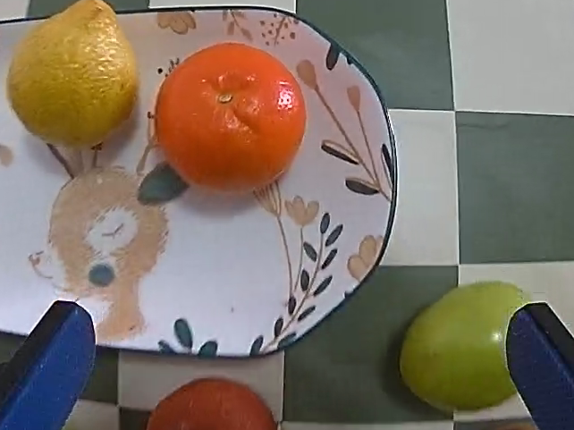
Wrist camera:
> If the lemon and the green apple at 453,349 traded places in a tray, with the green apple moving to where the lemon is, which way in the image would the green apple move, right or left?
Left
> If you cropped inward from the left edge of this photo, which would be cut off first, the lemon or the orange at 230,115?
The lemon
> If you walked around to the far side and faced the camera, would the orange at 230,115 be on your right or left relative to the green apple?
Right
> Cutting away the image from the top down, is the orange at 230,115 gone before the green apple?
Yes
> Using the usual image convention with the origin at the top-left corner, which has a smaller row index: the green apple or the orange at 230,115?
The orange
